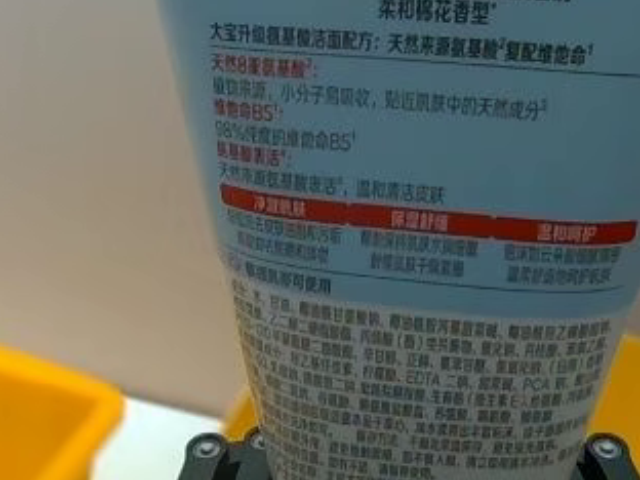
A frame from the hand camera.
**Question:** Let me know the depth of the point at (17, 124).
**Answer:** Roughly 0.420 meters from the viewpoint.

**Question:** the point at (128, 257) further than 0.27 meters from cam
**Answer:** Yes

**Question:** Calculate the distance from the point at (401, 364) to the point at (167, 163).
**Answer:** Close to 0.330 meters.

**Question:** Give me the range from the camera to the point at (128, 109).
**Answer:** Its depth is about 0.409 meters.

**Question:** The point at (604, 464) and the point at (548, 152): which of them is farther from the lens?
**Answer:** It would be the point at (604, 464).

